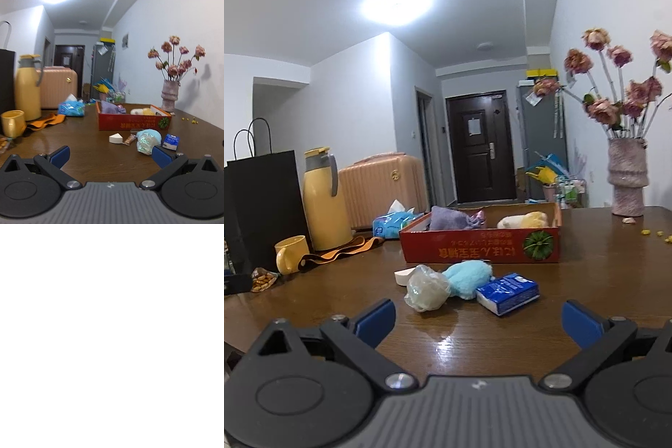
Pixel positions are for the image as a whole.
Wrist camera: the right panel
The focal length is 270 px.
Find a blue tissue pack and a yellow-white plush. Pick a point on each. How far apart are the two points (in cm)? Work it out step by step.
Blue tissue pack: pixel (508, 293), depth ≈ 35.8 cm
Yellow-white plush: pixel (524, 219), depth ≈ 61.3 cm
Difference in the image plane ≈ 13.4 cm
Depth difference = 61.3 − 35.8 = 25.5 cm
Straight-line distance = √(difference in the image plane² + depth difference²) = √(13.4² + 25.5²) = 28.8 cm
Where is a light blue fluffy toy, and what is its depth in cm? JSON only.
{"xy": [470, 278], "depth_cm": 40.0}
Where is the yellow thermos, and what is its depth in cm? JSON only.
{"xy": [322, 200], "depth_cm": 68.9}
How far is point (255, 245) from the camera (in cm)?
51.4
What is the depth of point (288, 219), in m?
0.636
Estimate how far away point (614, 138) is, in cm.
68.4
